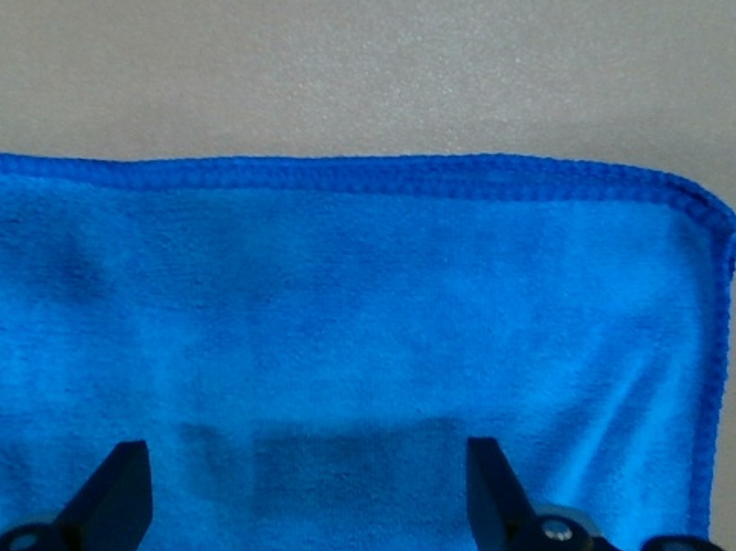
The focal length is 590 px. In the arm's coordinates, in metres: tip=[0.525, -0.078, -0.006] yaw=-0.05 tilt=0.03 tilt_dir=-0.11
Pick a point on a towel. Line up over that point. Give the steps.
Towel: pixel (313, 330)
Where the gripper would land: (308, 455)
Gap right in the picture ~ 0.002 m
Gap up in the picture ~ 0.036 m
Picture right, in the arm's axes = (cos(yaw), sin(yaw)) = (cos(-0.05), sin(-0.05)) = (0.999, -0.050)
Picture up, in the arm's axes = (-sin(yaw), cos(yaw)) = (0.050, 0.999)
Move = gap right * picture right + gap up * picture up = 0.002 * (0.999, -0.050) + 0.036 * (0.050, 0.999) = (0.004, 0.036) m
Goal = tip + move = (0.525, -0.078) + (0.004, 0.036) = (0.529, -0.042) m
Length of the move = sqrt(0.004**2 + 0.036**2) = 0.036 m
Lined up before moving (within 0.02 m)? 0.036 >= 0.02, so no
